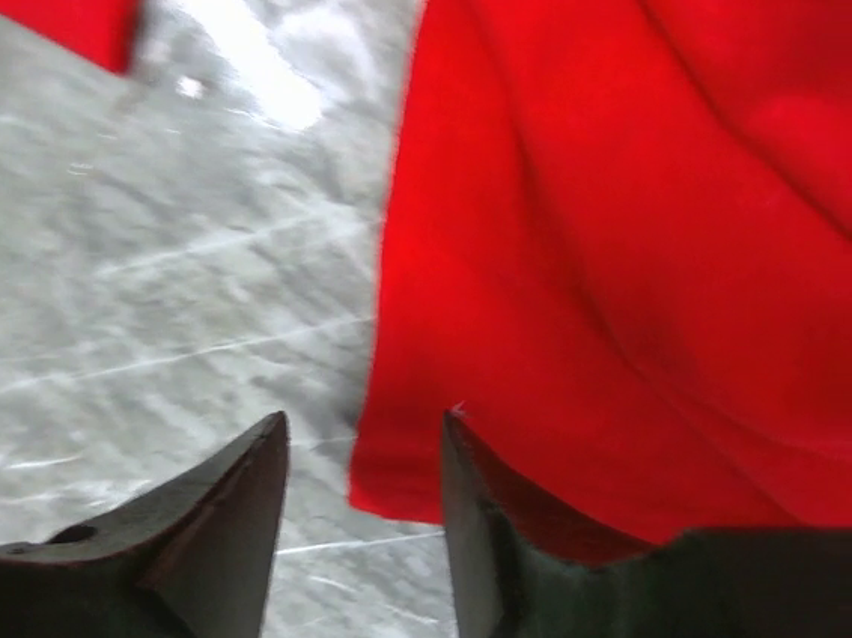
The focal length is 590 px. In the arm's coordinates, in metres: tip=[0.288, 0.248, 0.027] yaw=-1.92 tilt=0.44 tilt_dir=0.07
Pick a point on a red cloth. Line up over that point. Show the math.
Red cloth: at (616, 274)
Spot straight below the gripper: (372, 399)
Offset right in the picture ≈ 0.056 m
Offset up in the picture ≈ 0.042 m
Picture right, in the arm's axes = (cos(yaw), sin(yaw)) = (cos(-1.92), sin(-1.92)) = (-0.342, -0.940)
Picture up, in the arm's axes = (-sin(yaw), cos(yaw)) = (0.940, -0.342)
Move = offset right * picture right + offset up * picture up = 0.056 * (-0.342, -0.940) + 0.042 * (0.940, -0.342) = (0.020, -0.067) m
New position = tip + move = (0.288, 0.248) + (0.020, -0.067) = (0.308, 0.181) m
Distance to move = sqrt(0.020^2 + (-0.067)^2) = 0.070 m
Lined up already (within 0.02 m)? 0.070 >= 0.02, so no
